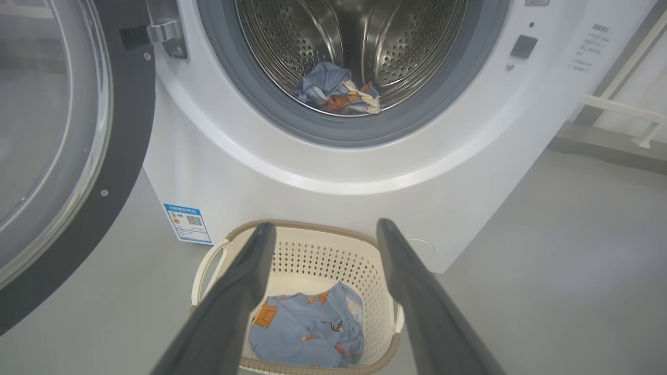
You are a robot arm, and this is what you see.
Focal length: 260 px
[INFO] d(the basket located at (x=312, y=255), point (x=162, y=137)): 0.326 m
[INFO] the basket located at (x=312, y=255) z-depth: 0.500 m
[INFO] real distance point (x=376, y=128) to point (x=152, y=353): 0.502 m
